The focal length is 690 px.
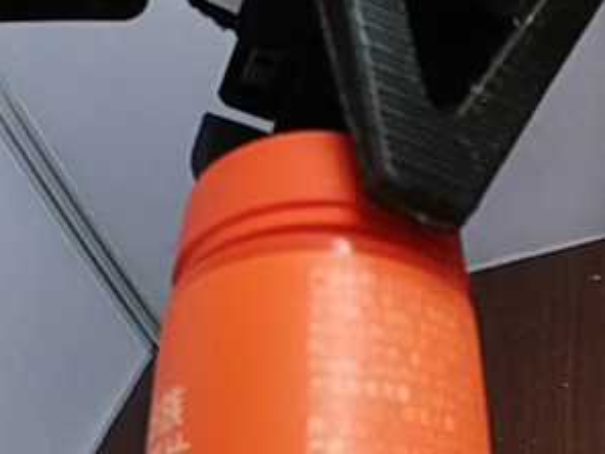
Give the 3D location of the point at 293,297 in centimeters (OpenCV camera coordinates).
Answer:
(-0.1, 0.9, 8.9)

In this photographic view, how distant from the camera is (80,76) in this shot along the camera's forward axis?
82.8 cm

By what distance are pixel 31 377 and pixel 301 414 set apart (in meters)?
0.793

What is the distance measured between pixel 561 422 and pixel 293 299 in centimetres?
47.8

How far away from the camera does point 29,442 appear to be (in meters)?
0.743

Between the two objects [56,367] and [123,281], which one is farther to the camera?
[123,281]

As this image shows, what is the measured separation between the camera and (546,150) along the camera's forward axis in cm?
71.4

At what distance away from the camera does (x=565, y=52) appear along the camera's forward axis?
4.42 inches

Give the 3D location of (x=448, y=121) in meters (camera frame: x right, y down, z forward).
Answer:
(0.021, -0.015, 0.098)

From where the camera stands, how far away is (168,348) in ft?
0.322

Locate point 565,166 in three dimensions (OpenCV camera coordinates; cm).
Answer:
(28.5, -7.0, 71.5)

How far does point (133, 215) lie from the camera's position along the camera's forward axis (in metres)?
0.916

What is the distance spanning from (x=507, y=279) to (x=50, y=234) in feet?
1.934

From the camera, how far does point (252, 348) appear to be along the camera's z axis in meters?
0.086

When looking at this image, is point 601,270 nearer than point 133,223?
Yes

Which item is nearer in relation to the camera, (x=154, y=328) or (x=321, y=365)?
(x=321, y=365)

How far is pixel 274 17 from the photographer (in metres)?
0.158

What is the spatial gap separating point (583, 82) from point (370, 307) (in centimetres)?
66.2

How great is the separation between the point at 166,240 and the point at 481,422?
85.7 cm

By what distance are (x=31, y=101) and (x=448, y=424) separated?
89.1 cm

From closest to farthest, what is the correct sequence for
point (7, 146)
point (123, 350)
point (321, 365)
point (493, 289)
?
point (321, 365)
point (493, 289)
point (7, 146)
point (123, 350)

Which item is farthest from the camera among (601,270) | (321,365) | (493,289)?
(493,289)

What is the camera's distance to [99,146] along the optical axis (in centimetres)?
87.6
